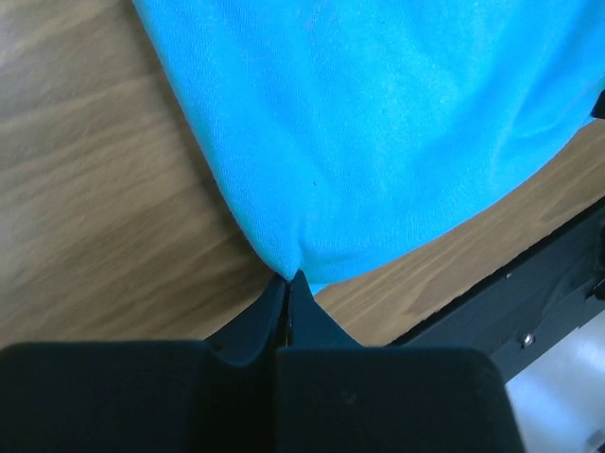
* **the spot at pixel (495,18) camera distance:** 5.7 inches
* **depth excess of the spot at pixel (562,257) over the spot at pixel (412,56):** 5.0 inches
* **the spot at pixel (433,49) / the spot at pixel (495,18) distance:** 1.3 inches
